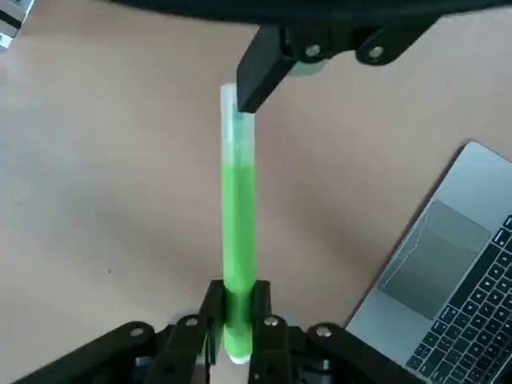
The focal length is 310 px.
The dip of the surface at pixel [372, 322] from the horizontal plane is 1°.
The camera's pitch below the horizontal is 84°.
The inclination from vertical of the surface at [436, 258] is 89°.
